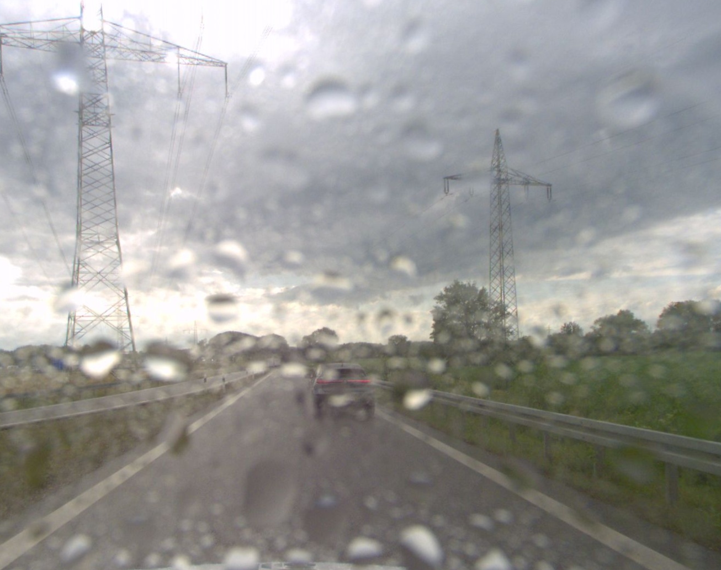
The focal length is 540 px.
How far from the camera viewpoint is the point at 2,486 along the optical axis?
20.1ft

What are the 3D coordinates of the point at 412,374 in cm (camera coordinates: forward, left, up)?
(2964, -260, -486)

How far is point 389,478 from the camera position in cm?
698

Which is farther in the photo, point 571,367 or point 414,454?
point 571,367

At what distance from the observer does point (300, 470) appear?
7259 millimetres

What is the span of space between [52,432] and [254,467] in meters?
6.94

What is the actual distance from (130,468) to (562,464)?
6.20 meters

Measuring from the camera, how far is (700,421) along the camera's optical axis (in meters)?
9.64

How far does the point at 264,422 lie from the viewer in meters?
13.1

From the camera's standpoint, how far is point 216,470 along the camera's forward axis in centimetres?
723

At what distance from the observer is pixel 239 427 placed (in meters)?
12.1

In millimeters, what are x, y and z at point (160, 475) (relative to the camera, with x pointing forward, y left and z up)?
(6636, 2713, -2527)

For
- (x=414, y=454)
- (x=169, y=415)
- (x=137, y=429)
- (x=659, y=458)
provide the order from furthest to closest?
(x=169, y=415), (x=137, y=429), (x=414, y=454), (x=659, y=458)

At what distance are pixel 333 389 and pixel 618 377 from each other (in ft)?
21.7

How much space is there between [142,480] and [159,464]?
908 millimetres

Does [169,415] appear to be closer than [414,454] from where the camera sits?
No

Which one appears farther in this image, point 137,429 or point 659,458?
point 137,429

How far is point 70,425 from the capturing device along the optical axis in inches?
502

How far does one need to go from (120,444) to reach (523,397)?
9976 mm

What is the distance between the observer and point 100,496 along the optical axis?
553 centimetres

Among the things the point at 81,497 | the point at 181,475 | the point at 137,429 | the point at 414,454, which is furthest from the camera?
the point at 137,429

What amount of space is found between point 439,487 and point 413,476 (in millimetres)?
622

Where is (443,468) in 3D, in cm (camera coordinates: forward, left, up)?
(766, -113, -258)
